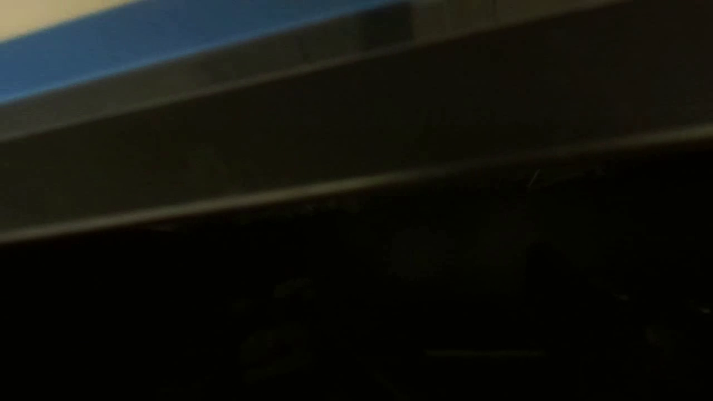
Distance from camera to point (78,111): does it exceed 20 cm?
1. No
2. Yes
1.

